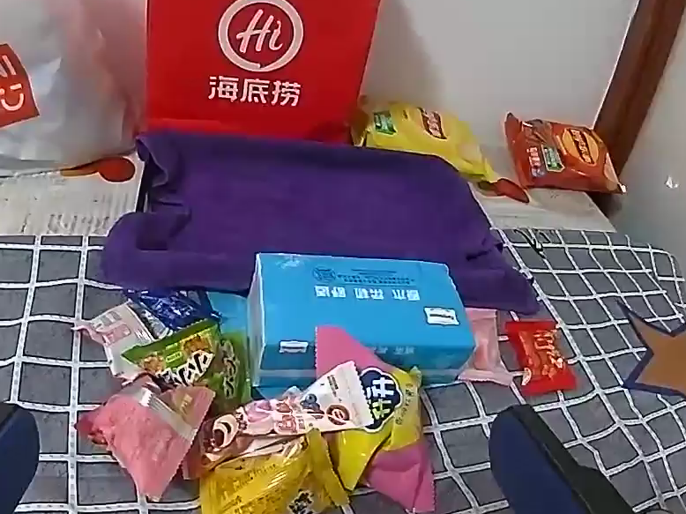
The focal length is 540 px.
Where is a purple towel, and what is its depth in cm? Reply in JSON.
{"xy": [223, 200], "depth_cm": 54.0}
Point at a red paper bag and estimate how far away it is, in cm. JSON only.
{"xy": [263, 5], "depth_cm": 48.8}
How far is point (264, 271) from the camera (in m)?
0.389
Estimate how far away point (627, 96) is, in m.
0.677
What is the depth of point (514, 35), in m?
0.649
